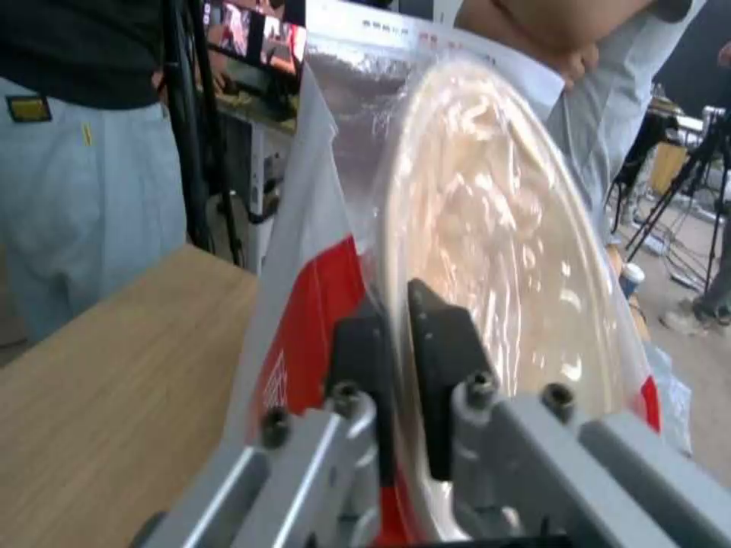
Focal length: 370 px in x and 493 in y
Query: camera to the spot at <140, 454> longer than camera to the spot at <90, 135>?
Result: No
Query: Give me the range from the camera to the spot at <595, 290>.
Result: 21.3 centimeters
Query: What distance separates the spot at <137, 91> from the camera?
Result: 61.8 centimeters
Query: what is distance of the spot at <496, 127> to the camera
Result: 20.0 centimeters
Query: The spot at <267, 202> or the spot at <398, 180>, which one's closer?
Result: The spot at <398, 180>
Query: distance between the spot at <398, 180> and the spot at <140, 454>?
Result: 36.2 centimeters
